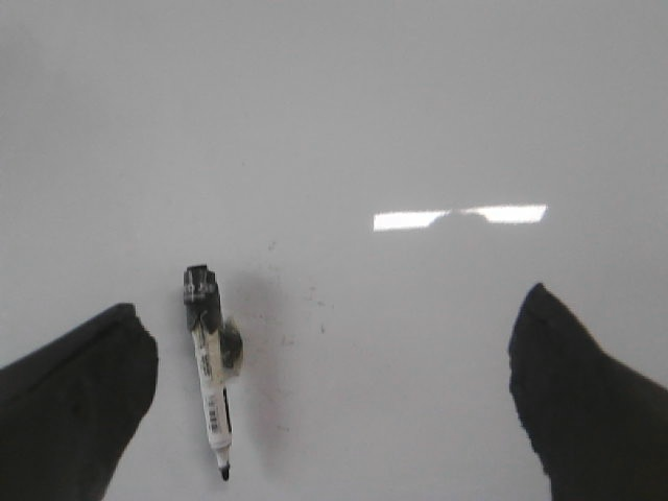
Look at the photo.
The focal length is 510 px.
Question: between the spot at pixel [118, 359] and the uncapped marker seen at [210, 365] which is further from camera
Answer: The uncapped marker seen at [210, 365].

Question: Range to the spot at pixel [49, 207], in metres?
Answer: 0.352 m.

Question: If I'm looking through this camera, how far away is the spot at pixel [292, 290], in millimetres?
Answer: 349 mm.

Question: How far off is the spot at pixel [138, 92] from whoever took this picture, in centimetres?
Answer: 35.5 cm.

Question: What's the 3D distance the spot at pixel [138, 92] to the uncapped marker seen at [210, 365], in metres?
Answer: 0.191 m.

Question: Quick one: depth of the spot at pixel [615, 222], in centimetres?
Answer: 34.7 cm.

